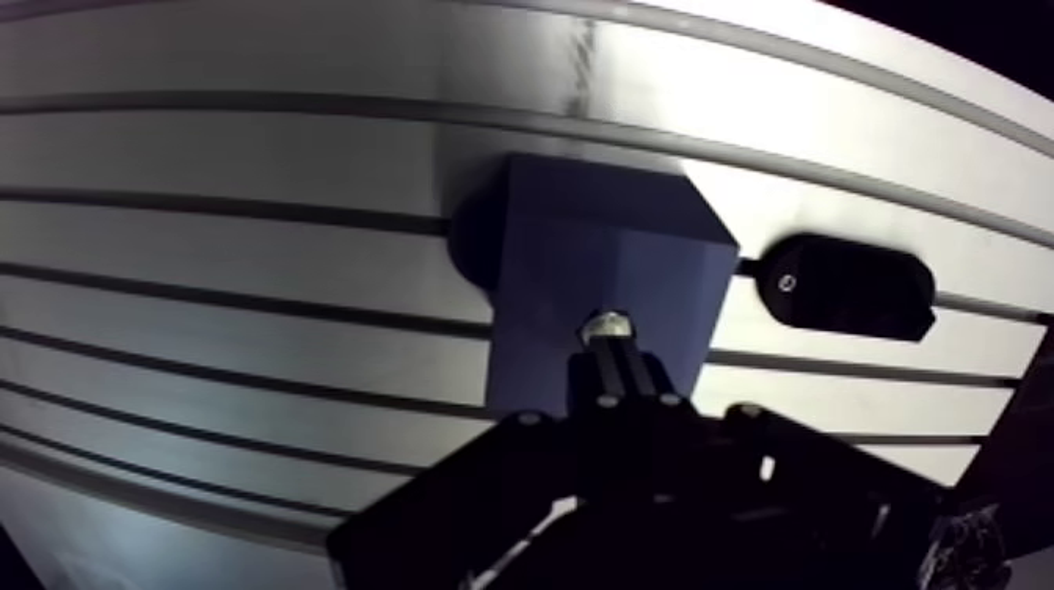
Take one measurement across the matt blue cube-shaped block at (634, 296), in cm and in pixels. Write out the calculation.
Real size ≈ 7.3 cm
Edge pixels: (499, 281), (720, 307)
Size in pixels = √((720 - 499)² + (307 - 281)²) = 223 px
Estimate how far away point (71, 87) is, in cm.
22.0
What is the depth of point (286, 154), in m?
0.239
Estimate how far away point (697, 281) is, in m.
0.186
